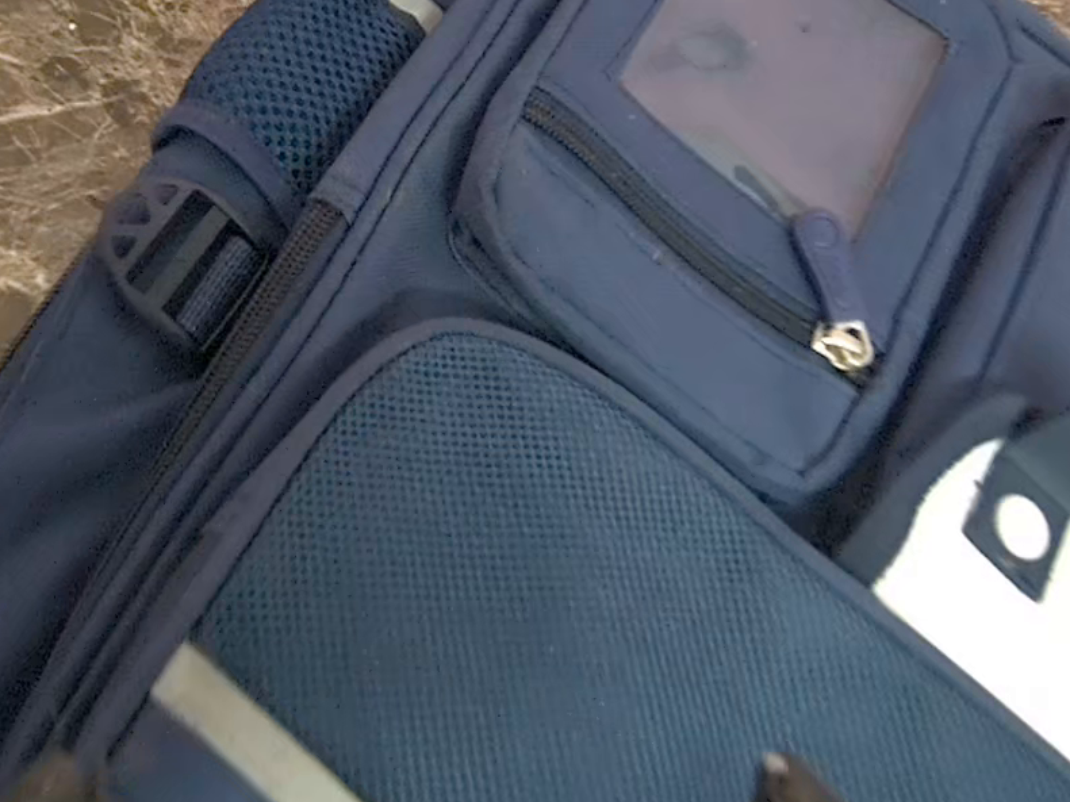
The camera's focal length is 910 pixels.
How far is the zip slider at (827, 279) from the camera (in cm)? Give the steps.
True size ≈ 4.1 cm
Edge pixels: (812, 210), (848, 374)
Size in the image = √((848 - 812)² + (374 - 210)²) = 168 px
Depth = focal length · true size / size in the image = 910 · 4.1 / 168 = 22.2 cm
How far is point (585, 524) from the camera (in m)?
0.188
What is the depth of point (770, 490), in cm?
20.5
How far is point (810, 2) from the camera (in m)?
0.258
